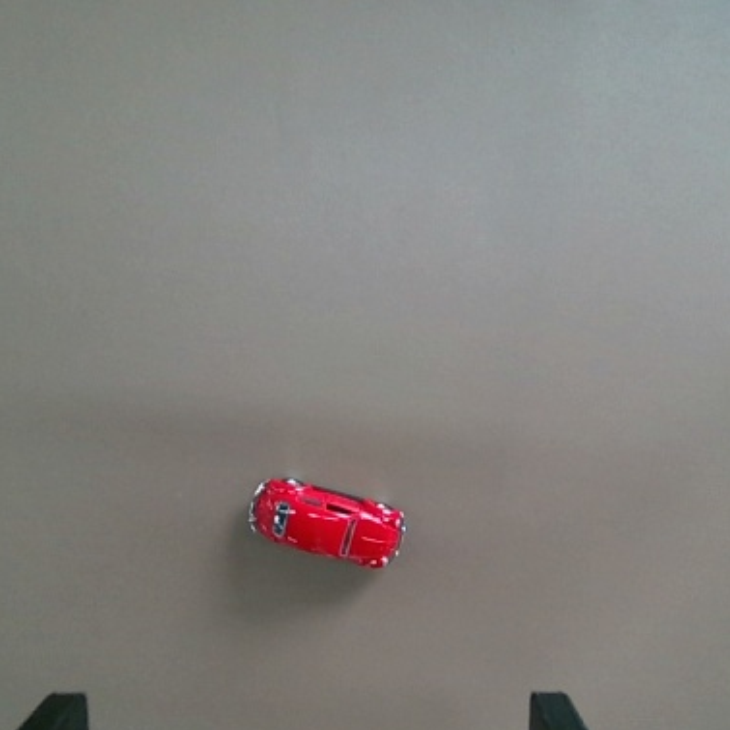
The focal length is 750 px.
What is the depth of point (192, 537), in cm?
56.2
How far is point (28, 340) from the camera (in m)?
0.534
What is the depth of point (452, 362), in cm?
54.5
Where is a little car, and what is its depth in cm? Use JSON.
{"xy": [309, 518], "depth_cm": 51.6}
